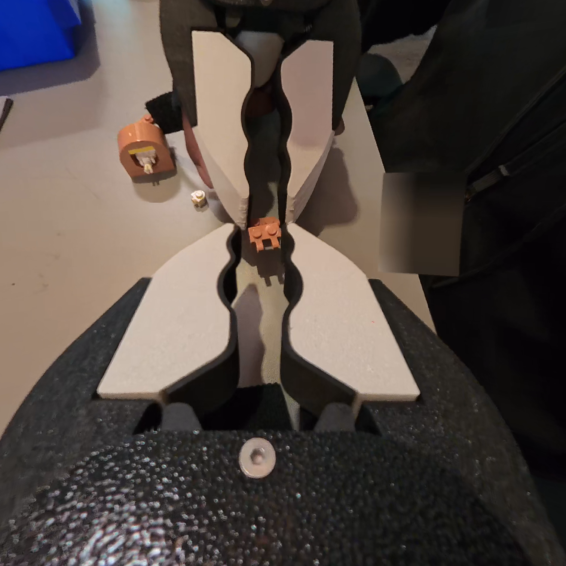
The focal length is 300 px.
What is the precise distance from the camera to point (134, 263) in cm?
18.1

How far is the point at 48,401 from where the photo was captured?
0.197 feet

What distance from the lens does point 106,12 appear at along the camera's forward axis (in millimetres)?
262

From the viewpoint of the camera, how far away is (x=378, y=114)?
0.986ft

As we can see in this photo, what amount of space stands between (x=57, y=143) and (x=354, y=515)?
278 mm

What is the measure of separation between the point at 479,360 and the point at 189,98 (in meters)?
0.266

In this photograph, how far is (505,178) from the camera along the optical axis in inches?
7.71

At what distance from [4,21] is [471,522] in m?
0.363

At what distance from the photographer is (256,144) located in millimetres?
219

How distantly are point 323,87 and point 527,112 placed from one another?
12.7 centimetres

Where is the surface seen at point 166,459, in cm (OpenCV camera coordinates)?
(-1.9, 2.8, 5.1)

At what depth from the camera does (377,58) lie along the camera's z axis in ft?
1.387

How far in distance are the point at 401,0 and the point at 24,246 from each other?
1.257 feet

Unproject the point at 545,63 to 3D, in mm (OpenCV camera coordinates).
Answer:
(150, -128, 172)

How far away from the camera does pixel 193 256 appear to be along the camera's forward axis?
101 mm

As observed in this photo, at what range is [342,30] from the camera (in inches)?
5.34

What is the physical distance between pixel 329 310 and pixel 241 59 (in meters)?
0.123

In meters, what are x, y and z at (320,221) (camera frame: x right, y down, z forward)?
(0.024, -0.043, 0.202)

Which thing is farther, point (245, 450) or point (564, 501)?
point (564, 501)

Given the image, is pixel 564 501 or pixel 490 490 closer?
pixel 490 490
